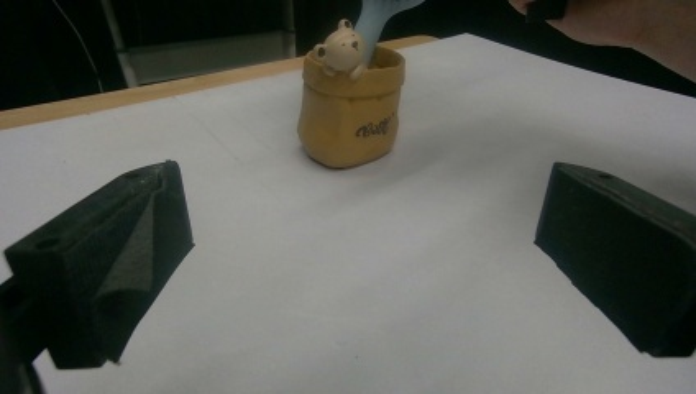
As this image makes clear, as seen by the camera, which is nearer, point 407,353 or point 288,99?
point 407,353

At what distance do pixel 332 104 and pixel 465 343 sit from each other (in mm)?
175

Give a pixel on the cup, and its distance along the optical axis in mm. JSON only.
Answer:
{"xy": [348, 123], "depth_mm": 262}

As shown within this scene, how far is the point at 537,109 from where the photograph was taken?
40.6 centimetres

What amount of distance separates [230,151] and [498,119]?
27.5 centimetres

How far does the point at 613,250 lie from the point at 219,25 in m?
1.845

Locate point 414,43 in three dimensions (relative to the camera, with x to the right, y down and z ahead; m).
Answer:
(0.110, -0.258, 0.596)

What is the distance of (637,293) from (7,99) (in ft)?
5.939

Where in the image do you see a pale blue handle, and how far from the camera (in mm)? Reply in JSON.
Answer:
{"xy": [378, 20], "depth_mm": 249}

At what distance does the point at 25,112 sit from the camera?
366mm

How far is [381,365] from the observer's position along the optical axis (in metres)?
0.164

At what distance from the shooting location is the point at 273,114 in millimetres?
361

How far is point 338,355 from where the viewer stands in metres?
0.166

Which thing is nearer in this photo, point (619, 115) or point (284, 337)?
point (284, 337)

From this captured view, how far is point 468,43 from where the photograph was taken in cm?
60.7

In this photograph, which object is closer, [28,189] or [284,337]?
[284,337]

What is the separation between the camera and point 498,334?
0.589ft

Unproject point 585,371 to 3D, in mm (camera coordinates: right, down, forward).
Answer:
(111, 82, 166)

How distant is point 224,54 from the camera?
166.5 cm
